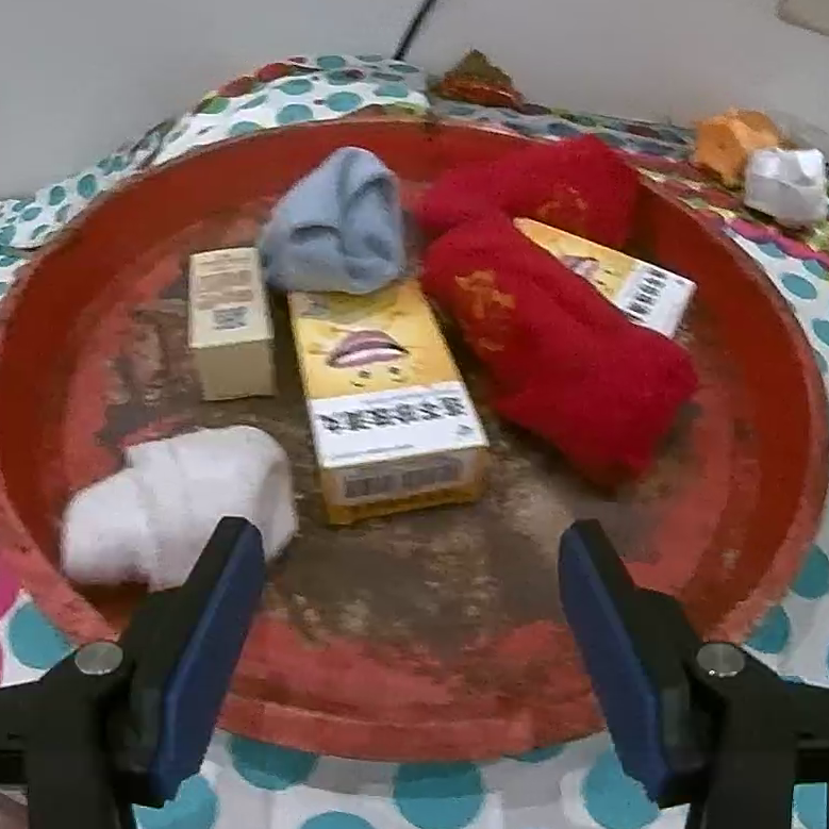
Is the breadth of the tan box at (227, 289) smaller than 0.06 metres? Return a boolean.
true
